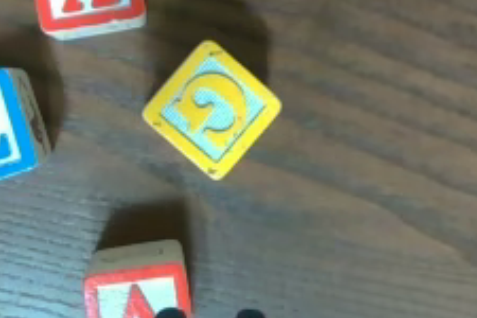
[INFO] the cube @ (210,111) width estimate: 3.1 centimeters.
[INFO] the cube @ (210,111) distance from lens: 19.8 centimeters.
